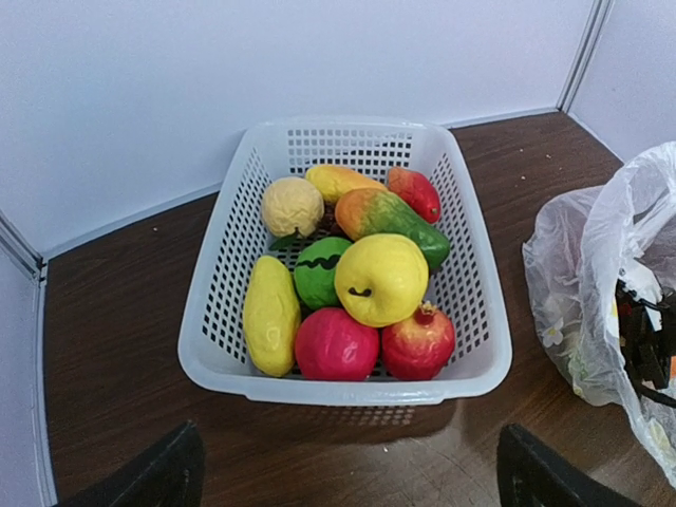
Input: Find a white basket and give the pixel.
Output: (349, 393)
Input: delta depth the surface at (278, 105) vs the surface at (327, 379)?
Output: Depth difference is 0.183 metres.
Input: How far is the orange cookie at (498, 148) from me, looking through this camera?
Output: I can't see the orange cookie here.
